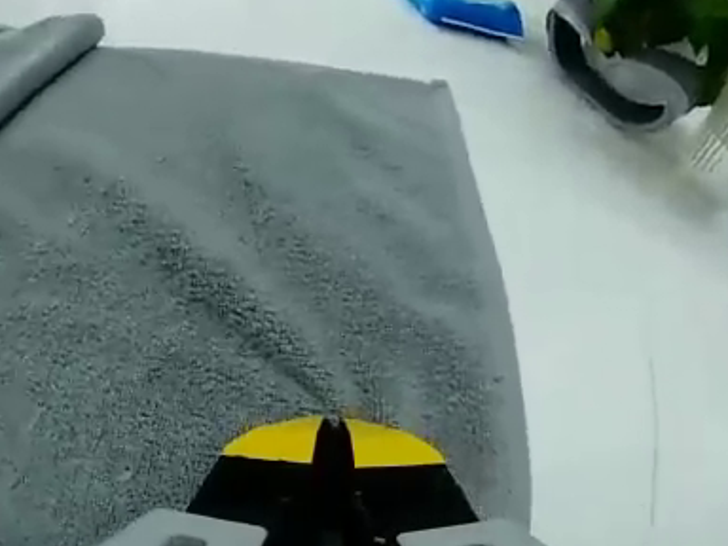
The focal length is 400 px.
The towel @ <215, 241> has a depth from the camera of 145 mm.
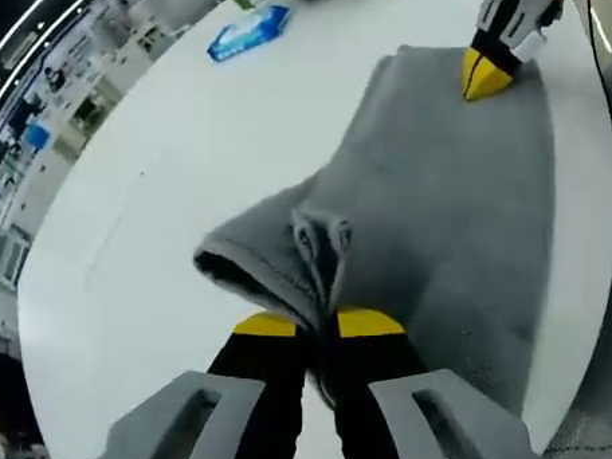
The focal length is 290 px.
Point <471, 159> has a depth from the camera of 196 mm.
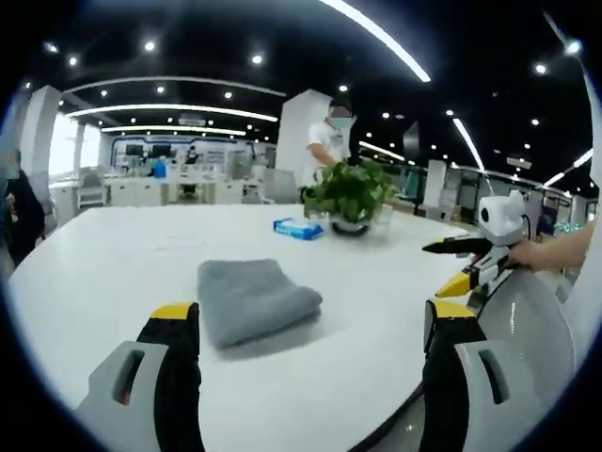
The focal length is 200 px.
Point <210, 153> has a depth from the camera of 5134 mm.
